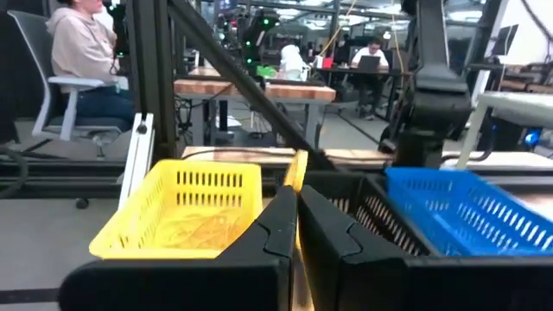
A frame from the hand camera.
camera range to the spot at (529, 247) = 27 centimetres
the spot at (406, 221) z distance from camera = 24 centimetres
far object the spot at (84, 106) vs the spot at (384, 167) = The spot at (84, 106)
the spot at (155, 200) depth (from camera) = 28 centimetres
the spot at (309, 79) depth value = 155 centimetres
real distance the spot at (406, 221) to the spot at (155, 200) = 24 centimetres
